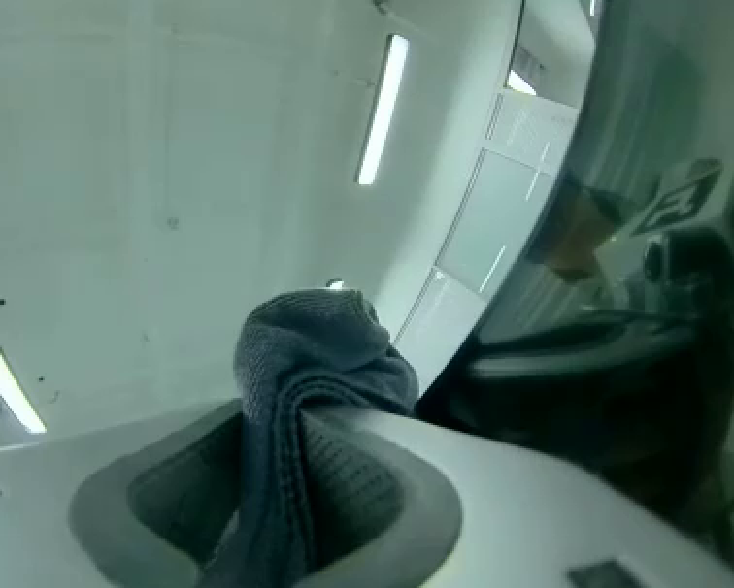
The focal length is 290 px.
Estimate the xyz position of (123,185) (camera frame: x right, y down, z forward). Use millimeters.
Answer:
(-1753, -796, 1554)

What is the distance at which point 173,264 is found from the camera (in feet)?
7.423

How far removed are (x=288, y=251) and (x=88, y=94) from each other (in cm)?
247.2

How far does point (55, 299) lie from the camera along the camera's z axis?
1.542 metres

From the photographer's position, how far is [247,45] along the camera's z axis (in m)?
1.649

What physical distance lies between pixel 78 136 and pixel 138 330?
1.959 meters

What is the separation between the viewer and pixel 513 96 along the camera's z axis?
2.067m

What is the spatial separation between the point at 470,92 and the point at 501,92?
0.913 ft

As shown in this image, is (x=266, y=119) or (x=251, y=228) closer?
(x=266, y=119)

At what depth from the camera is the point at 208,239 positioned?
242.0cm

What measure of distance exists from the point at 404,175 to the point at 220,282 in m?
2.240

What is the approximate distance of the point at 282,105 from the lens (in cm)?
218.0

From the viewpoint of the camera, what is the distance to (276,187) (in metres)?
2.636

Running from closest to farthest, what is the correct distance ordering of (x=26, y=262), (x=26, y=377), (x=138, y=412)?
(x=26, y=262) → (x=26, y=377) → (x=138, y=412)

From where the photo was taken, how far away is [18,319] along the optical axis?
132.9 centimetres

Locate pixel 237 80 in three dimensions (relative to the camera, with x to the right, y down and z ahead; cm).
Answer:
(-91.0, -168.6, 177.4)

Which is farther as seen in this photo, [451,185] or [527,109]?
[451,185]
